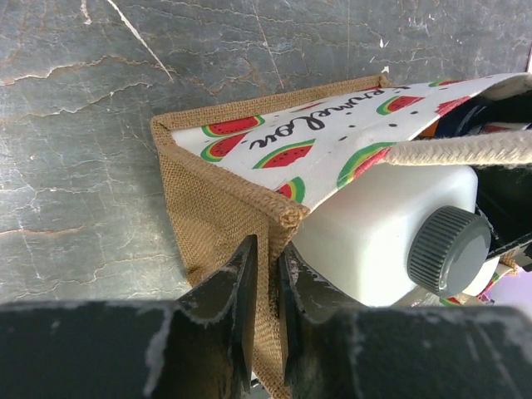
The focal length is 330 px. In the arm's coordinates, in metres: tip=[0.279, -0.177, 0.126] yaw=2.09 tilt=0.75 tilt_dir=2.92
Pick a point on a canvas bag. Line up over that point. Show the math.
Canvas bag: pixel (208, 216)
Where the gripper would land: (183, 180)
Offset right in the image ≈ -0.009 m (measured in the arm's xy plane; from this camera angle, the point appears right of the landing spot)
Offset up in the image ≈ -0.002 m
Image right, in the arm's axes = (cos(yaw), sin(yaw)) = (cos(2.09), sin(2.09)) = (-0.496, 0.868)
Image up, in the arm's axes = (-sin(yaw), cos(yaw)) = (-0.868, -0.496)
Move = offset right × image right + offset up × image up = -0.009 × (-0.496, 0.868) + (-0.002) × (-0.868, -0.496) = (0.006, -0.007) m
Target = tip + move = (0.279, -0.177) + (0.006, -0.007) = (0.285, -0.184) m
Distance to move = √(0.006² + (-0.007)²) = 0.009 m
Already lined up (within 0.02 m)? 0.009 < 0.02, so yes
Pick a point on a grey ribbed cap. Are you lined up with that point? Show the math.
Grey ribbed cap: pixel (449, 249)
Where the gripper would land: (183, 180)
Offset right in the image ≈ 0.037 m
Offset up in the image ≈ 0.013 m (measured in the arm's xy plane; from this camera angle, the point appears below the landing spot)
Image right, in the arm's axes = (cos(yaw), sin(yaw)) = (cos(2.09), sin(2.09)) = (-0.496, 0.868)
Image up, in the arm's axes = (-sin(yaw), cos(yaw)) = (-0.868, -0.496)
Move = offset right × image right + offset up × image up = 0.037 × (-0.496, 0.868) + 0.013 × (-0.868, -0.496) = (-0.030, 0.026) m
Target = tip + move = (0.279, -0.177) + (-0.030, 0.026) = (0.249, -0.151) m
Distance to move = √((-0.030)² + 0.026²) = 0.040 m
Lined up (within 0.02 m)? 0.040 ≥ 0.02, so no
